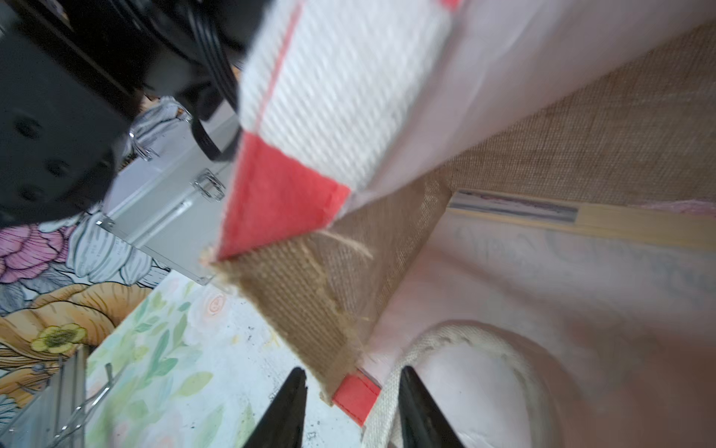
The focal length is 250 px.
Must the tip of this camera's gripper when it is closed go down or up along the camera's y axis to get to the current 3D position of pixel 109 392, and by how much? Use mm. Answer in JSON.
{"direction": "down", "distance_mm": 169}

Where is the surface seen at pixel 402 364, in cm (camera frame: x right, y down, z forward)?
(4.2, 10.1, 20.7)

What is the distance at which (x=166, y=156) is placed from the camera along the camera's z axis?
340mm

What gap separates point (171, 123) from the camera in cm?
43.2

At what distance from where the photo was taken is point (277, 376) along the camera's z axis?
0.275 m

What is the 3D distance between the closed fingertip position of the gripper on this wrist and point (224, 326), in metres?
0.315

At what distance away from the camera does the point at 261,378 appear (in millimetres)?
282

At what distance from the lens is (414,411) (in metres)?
0.071

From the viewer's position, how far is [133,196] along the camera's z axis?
30.8 centimetres

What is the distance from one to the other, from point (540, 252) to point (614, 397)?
107mm

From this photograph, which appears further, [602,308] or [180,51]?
[602,308]

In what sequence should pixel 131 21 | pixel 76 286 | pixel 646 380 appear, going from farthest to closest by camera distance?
pixel 76 286 → pixel 646 380 → pixel 131 21

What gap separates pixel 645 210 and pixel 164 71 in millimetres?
351

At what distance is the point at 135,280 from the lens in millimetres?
489

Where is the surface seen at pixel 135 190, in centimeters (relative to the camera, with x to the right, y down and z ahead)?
(-26.9, -5.0, 31.2)

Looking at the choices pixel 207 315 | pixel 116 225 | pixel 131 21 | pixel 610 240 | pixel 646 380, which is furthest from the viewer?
pixel 207 315

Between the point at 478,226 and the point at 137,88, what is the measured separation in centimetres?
28.5

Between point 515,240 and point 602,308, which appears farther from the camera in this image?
point 515,240

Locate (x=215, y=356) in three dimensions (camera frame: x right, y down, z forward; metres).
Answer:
(-0.177, 0.148, 0.325)

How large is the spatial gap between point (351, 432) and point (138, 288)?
0.510 metres

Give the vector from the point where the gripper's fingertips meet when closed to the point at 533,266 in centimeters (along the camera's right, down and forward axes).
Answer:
(16.4, -2.3, 13.3)

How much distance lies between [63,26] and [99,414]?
0.482 metres

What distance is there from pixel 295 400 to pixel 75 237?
558 millimetres

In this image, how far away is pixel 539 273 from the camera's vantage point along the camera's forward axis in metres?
0.223

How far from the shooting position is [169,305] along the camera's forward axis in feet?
1.400

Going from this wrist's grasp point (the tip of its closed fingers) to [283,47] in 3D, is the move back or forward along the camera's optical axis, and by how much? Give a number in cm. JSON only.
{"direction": "back", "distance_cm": 5.2}

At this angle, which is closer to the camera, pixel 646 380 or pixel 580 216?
pixel 646 380
